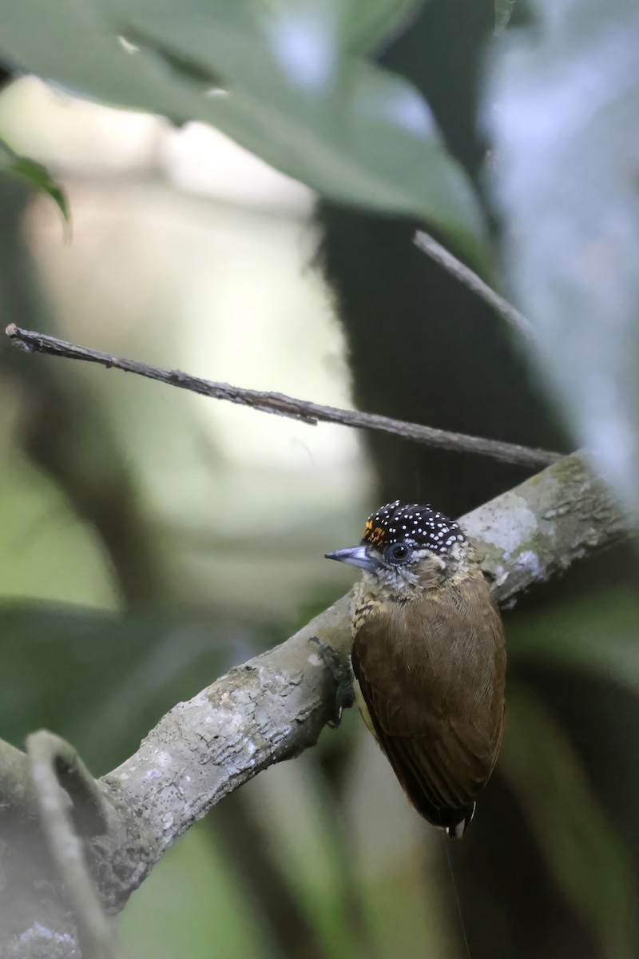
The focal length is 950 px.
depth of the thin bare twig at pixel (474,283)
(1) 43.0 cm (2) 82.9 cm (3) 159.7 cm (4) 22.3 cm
4
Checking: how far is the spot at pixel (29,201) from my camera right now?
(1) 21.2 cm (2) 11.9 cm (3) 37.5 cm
1
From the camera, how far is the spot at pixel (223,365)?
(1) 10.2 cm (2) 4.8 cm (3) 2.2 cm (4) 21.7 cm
4
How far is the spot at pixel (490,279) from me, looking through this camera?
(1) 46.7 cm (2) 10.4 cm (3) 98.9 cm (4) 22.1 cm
4
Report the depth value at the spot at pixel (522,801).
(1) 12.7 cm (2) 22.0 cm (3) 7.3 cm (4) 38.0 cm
2
